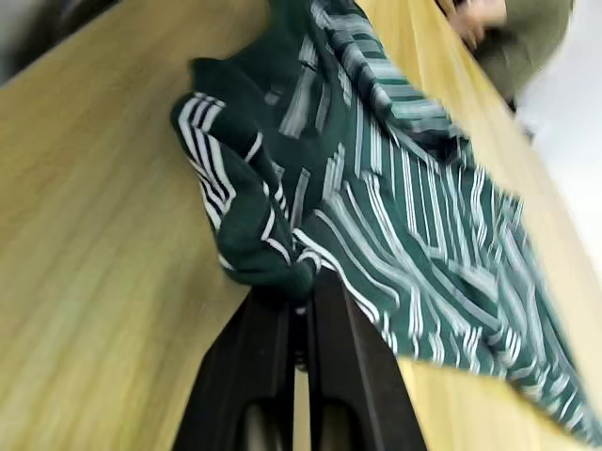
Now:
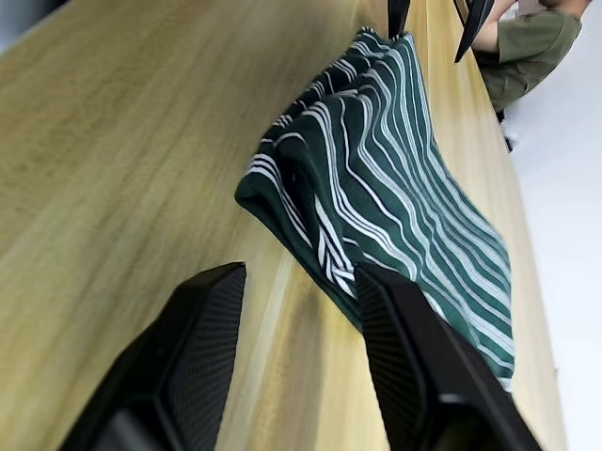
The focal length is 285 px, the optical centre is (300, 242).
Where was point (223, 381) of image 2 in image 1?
on the gripper
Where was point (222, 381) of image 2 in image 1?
on the gripper
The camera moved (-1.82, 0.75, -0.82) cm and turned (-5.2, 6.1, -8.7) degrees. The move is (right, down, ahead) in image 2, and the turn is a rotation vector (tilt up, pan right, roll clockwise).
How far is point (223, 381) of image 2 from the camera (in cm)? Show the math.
Match in image 1: it moves with the camera, so can't triangulate
Estimated depth ≈ 8.1 cm
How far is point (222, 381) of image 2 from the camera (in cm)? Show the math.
Match in image 1: it moves with the camera, so can't triangulate
Estimated depth ≈ 8.0 cm
